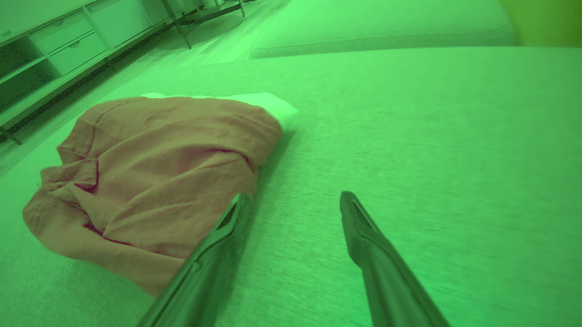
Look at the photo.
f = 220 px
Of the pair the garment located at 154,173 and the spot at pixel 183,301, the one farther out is the garment located at 154,173.
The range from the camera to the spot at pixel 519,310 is 0.09 m.
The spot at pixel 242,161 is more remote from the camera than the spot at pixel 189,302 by 0.08 m.
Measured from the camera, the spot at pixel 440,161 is 0.15 m away.
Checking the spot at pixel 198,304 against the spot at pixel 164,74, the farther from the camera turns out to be the spot at pixel 164,74.
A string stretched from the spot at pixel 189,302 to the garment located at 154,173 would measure 0.10 m.
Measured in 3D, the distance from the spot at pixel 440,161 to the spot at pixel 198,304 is 0.16 m.
